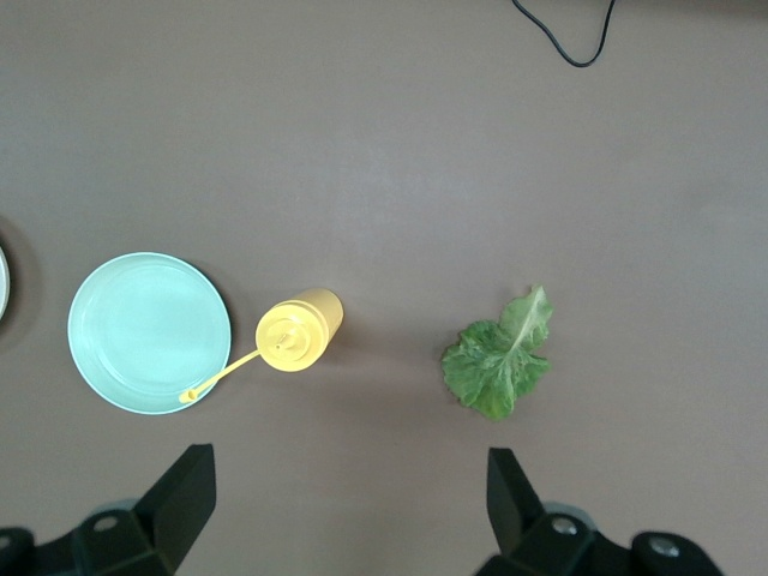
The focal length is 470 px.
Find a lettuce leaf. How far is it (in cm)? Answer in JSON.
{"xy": [498, 355], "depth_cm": 56.3}
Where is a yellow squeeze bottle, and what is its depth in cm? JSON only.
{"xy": [301, 335], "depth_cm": 40.5}
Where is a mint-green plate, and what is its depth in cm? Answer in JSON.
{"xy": [150, 333], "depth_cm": 57.6}
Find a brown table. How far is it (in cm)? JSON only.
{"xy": [384, 157], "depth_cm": 56.1}
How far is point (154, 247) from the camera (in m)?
0.57
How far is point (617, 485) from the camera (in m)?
0.59
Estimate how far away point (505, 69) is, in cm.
55.0
